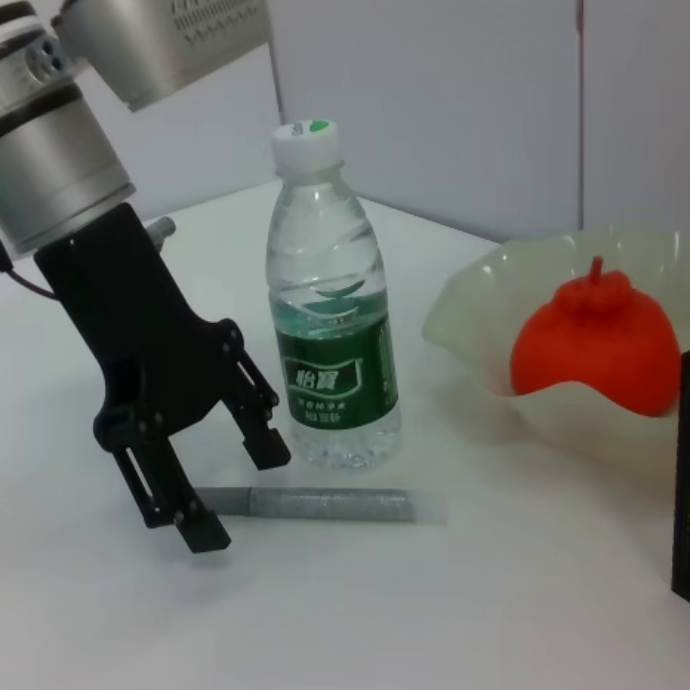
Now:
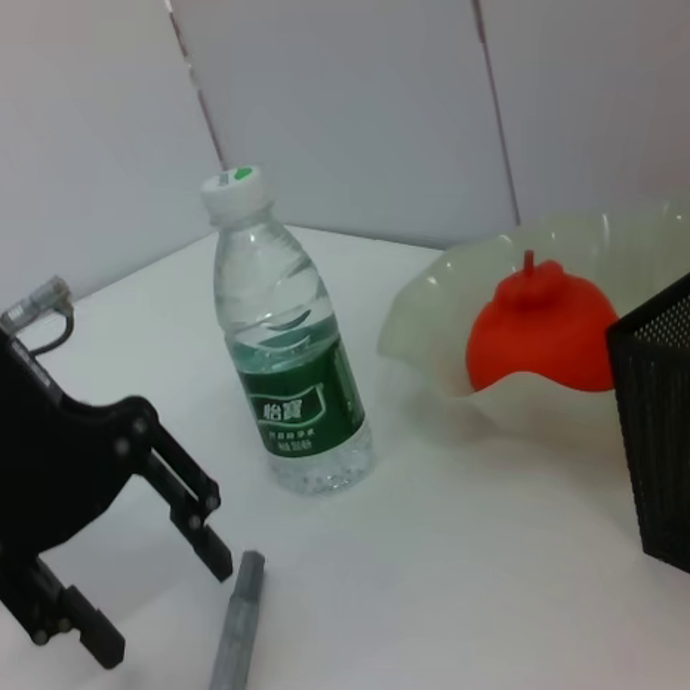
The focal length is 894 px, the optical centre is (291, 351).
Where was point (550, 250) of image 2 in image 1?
[615, 261]
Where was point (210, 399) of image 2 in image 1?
hidden
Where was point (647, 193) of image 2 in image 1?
out of view
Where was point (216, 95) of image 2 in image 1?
[291, 44]
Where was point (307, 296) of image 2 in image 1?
[362, 266]
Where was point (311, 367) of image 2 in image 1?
[353, 340]
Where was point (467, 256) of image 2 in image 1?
[528, 252]
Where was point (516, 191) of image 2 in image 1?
[587, 193]
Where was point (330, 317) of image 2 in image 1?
[382, 292]
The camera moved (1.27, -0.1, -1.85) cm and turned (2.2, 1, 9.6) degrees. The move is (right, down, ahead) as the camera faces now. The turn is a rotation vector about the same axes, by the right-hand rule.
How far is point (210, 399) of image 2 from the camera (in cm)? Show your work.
Same point in image 1: hidden, so can't triangulate
Estimated depth ≈ 63.6 cm
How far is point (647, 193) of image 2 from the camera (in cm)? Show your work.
Same point in image 1: out of view, so can't triangulate
Estimated depth ≈ 57.1 cm
